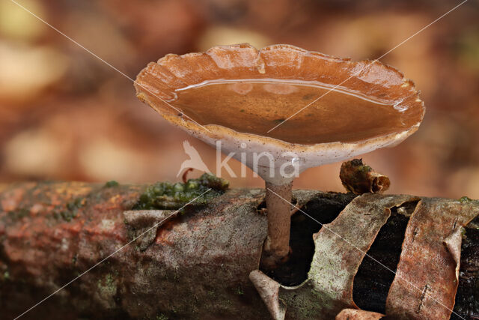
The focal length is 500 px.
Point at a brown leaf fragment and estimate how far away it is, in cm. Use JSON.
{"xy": [362, 178], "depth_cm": 8.8}
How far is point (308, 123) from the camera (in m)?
0.08
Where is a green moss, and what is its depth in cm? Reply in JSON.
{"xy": [181, 192], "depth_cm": 9.2}
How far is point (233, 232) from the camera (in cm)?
8.5
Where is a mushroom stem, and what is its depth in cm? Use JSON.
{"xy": [278, 222], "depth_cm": 8.0}
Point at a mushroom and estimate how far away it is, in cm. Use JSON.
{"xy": [267, 105], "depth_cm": 8.3}
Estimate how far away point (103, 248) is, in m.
0.09
